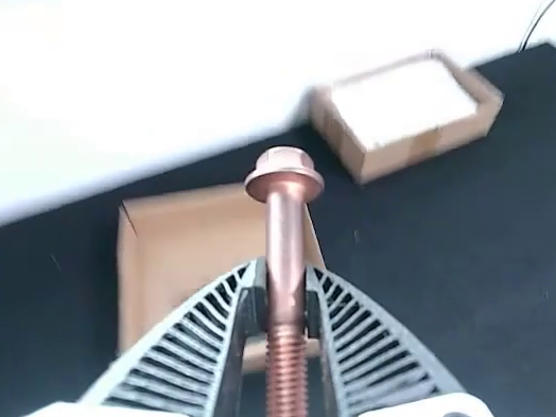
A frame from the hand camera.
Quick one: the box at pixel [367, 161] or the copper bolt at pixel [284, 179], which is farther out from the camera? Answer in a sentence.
Given the copper bolt at pixel [284, 179] and the box at pixel [367, 161], the farther one from the lens is the box.
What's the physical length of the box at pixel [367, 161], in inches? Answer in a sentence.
The span of the box at pixel [367, 161] along its longest direction is 8.2 inches.
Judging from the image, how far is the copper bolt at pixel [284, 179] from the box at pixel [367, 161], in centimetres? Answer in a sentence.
The copper bolt at pixel [284, 179] and the box at pixel [367, 161] sit about 40.2 centimetres from each other.
